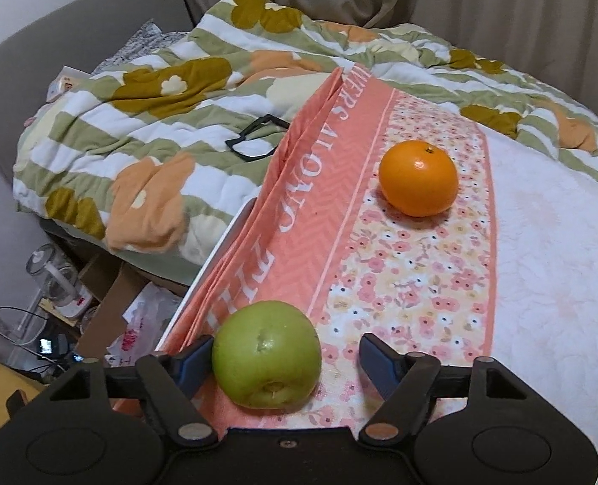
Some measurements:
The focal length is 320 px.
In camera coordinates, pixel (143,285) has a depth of 78cm.
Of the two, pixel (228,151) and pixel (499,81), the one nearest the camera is pixel (228,151).
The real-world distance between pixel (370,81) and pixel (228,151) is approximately 33cm.
